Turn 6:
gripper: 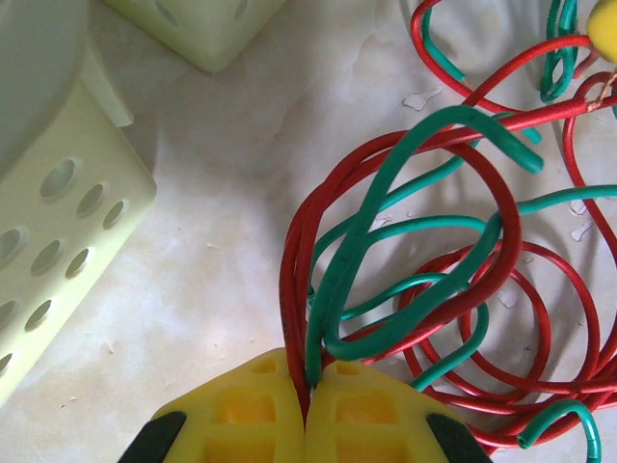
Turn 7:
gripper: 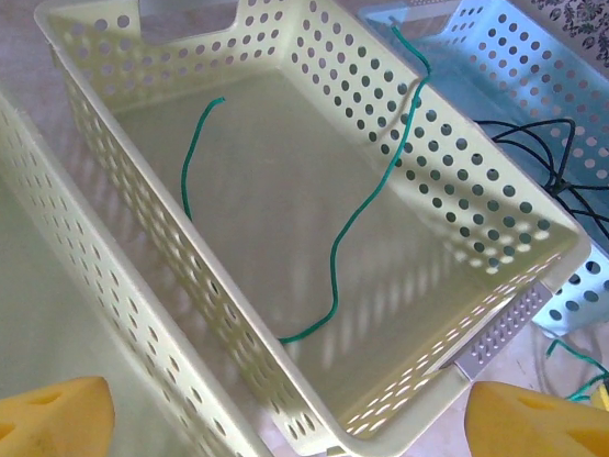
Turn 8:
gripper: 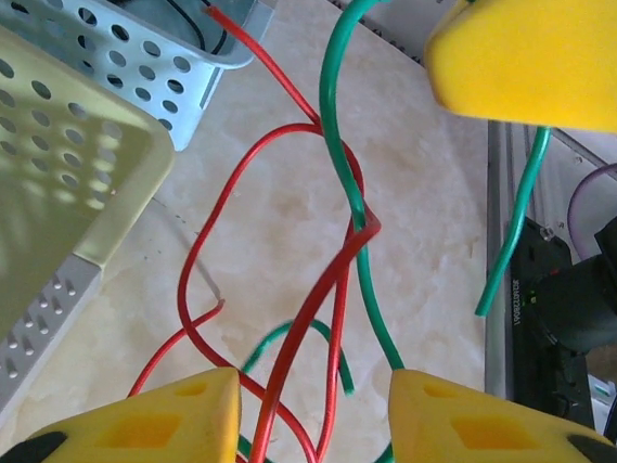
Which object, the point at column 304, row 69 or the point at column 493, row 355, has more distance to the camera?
the point at column 304, row 69
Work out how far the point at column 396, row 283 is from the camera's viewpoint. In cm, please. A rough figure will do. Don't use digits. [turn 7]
thirty centimetres
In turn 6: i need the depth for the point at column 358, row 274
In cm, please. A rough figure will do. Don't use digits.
thirteen centimetres
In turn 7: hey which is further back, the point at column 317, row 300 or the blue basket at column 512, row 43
the blue basket at column 512, row 43
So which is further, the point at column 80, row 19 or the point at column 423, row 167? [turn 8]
the point at column 423, row 167
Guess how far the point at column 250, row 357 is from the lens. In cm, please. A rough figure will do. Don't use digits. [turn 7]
twenty-one centimetres
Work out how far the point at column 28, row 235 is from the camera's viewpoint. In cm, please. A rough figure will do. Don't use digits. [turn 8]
twenty centimetres
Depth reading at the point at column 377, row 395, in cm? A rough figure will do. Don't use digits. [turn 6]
seven centimetres
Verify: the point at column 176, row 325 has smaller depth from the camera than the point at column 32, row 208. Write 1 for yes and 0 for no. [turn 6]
0
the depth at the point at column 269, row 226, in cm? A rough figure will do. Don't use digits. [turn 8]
twenty-seven centimetres
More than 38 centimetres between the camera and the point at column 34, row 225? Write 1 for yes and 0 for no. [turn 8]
0
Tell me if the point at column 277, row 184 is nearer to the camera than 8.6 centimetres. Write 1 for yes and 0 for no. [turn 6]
0
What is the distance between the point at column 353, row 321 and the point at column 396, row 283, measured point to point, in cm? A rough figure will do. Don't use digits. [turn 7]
five centimetres
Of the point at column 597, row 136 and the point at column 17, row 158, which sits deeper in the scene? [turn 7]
the point at column 597, row 136
